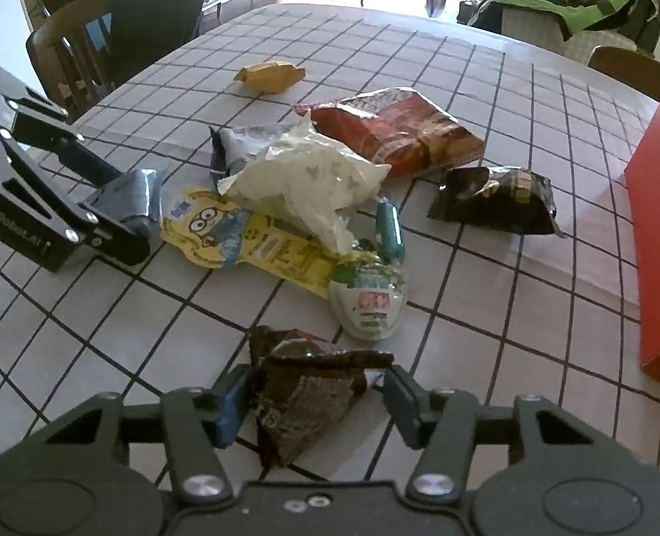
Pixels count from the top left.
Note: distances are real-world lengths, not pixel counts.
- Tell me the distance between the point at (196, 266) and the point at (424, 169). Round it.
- About 6 inches apart.
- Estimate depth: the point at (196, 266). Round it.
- About 8 inches from the camera.
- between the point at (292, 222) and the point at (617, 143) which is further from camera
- The farther one is the point at (617, 143).
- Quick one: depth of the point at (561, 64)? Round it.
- 16 inches or so.
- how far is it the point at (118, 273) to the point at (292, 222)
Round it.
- My estimate is 4 inches.
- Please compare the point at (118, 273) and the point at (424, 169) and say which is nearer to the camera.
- The point at (118, 273) is in front.
